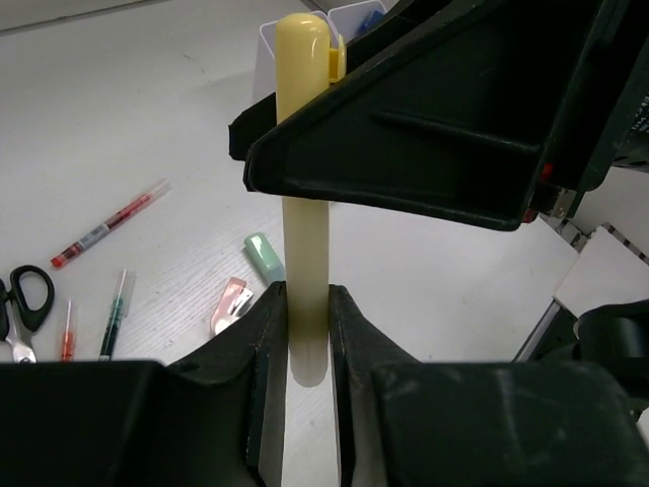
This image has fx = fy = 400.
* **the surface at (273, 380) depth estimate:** 8.6cm.
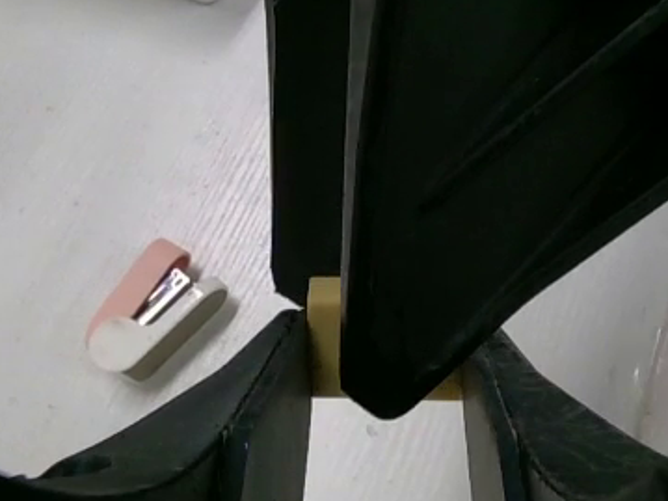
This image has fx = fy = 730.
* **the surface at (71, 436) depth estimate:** 35.3cm.
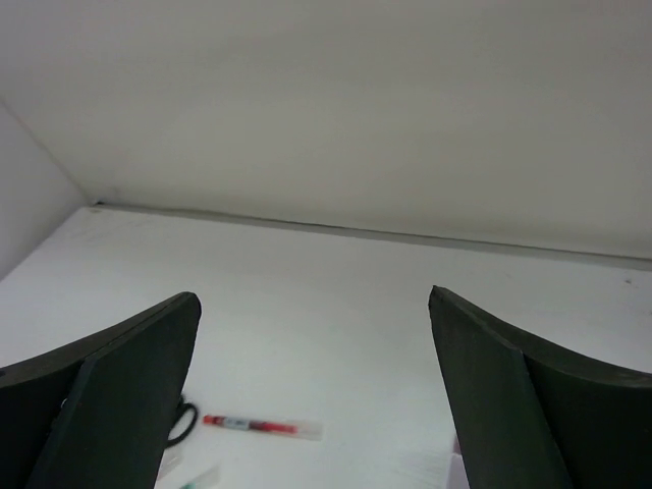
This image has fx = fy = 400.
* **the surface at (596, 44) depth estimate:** 35.0cm.
